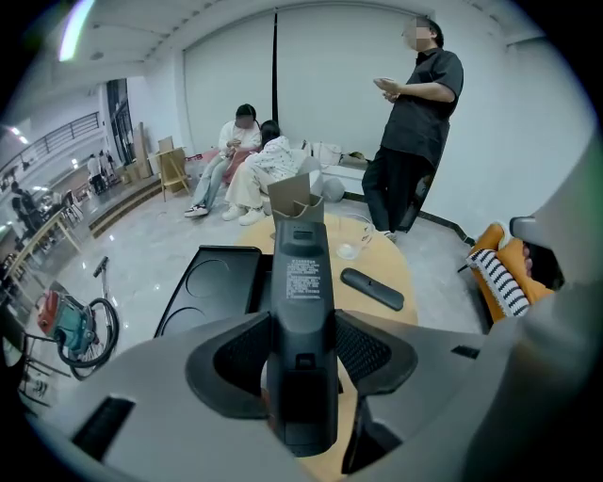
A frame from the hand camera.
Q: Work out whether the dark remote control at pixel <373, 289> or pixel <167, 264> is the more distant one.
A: It's pixel <167, 264>.
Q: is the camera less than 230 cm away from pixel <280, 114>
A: yes
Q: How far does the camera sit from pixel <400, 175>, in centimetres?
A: Looks like 61.6 cm.
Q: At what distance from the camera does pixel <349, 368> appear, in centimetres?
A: Approximately 6.8 cm.
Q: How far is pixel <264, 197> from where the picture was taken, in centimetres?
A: 124.5 cm.
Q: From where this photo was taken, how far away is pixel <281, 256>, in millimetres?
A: About 109 mm.
